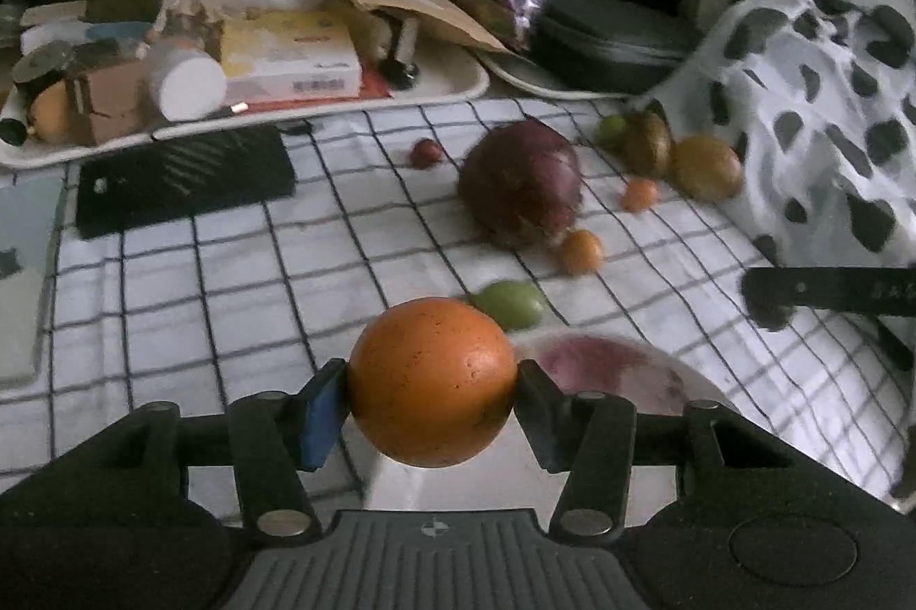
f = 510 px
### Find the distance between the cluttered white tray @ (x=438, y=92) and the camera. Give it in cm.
43.2 cm

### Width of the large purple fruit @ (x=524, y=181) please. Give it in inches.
2.9 in

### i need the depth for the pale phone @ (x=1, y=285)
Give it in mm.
218 mm

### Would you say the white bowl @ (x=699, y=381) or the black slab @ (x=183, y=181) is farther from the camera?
the black slab

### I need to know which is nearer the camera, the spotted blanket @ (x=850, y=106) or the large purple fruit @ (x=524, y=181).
the large purple fruit

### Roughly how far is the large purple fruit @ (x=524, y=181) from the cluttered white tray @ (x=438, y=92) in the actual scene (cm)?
19.4 cm

